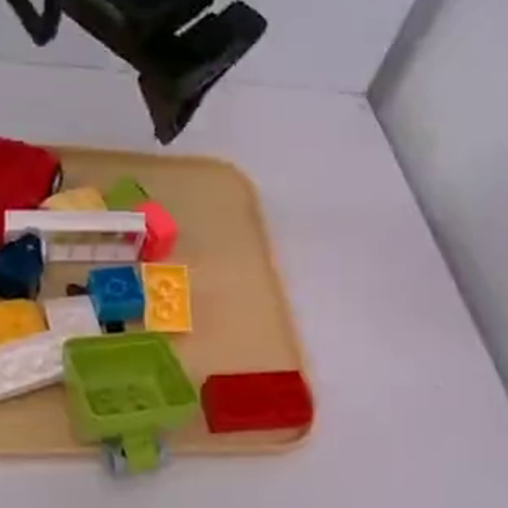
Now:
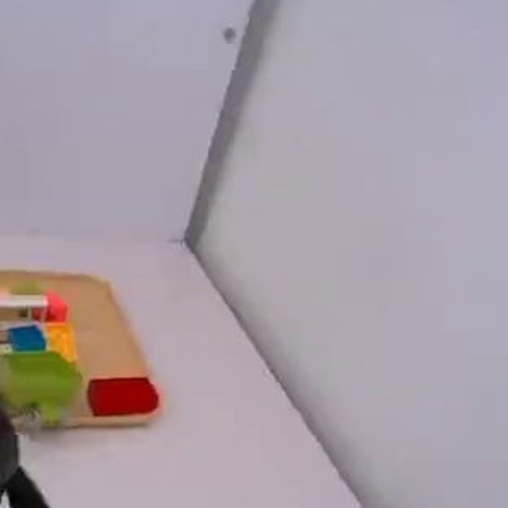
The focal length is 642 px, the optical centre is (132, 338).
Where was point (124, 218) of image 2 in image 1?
[283, 62]
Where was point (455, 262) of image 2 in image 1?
out of view
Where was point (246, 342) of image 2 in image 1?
[452, 293]
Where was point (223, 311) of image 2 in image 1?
[420, 233]
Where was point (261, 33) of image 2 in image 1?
out of view
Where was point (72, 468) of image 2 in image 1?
out of view
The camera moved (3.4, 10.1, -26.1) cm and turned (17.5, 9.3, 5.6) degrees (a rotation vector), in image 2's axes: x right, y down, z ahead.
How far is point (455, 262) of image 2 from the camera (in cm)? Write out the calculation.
Same point in image 1: out of view, so can't triangulate
Depth by eye: about 55.5 cm
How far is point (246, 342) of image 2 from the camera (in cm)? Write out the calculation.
Same point in image 1: (452, 293)
Lens distortion: small
Without the rotation = (452, 293) rotated by (-17.5, -9.3, -5.6) degrees = (339, 463)
Shift in y = 463 - 342 = 121 px
Pixels from centre = 463 - 338 = 125 px
Depth = (focal length * move down - pixels from centre * move ahead) / shift = (642 * 10.1 - 125 * (-26.1)) / 121 = (6484.2 - (-3262.5)) / 121 = 9746.7 / 121 = 80.6 cm
